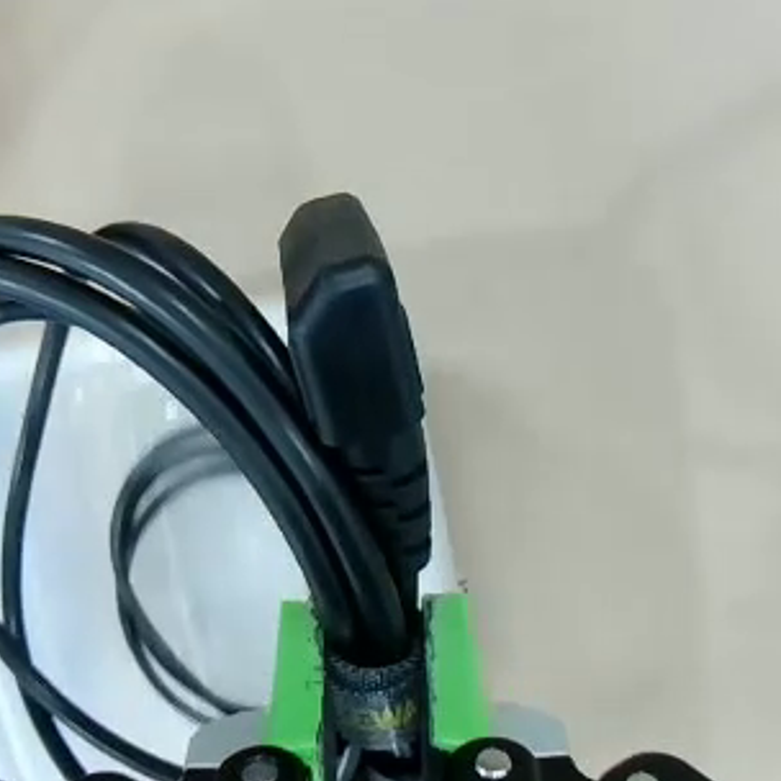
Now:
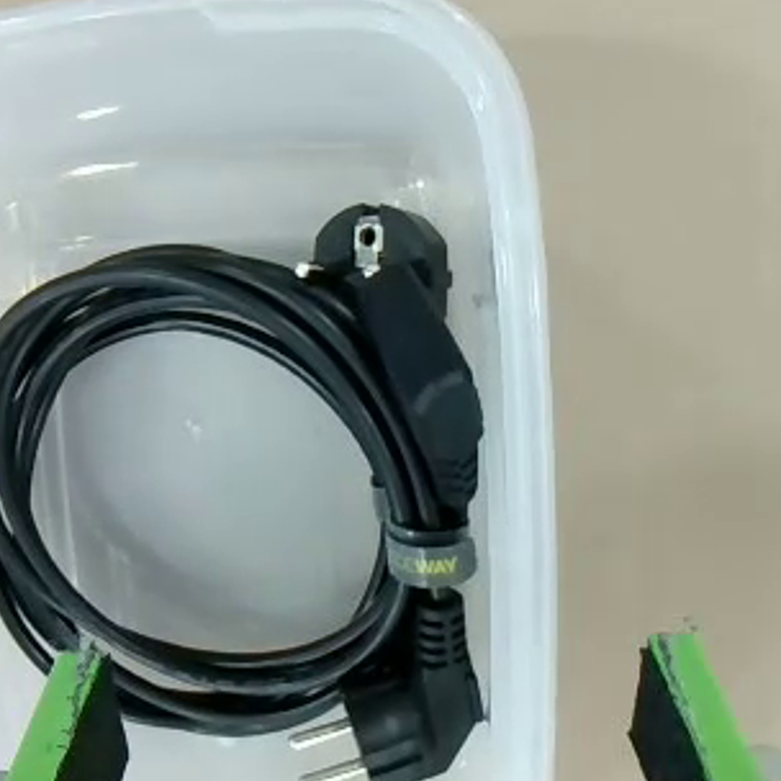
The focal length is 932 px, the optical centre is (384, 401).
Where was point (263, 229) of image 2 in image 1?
hidden
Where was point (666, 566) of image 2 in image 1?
[596, 618]
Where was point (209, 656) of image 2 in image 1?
hidden
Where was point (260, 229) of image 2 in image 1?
hidden
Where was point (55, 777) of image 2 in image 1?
on the gripper
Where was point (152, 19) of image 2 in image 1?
hidden
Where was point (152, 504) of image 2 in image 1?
[234, 591]
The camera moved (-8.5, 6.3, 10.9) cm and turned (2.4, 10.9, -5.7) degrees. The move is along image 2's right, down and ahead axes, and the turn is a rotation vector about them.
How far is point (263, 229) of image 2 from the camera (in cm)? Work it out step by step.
In image 1: hidden, so can't triangulate
Estimated depth: about 28.4 cm
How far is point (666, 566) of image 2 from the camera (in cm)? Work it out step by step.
In image 1: (596, 618)
Lens distortion: too large to triangulate
Estimated depth: about 29.2 cm
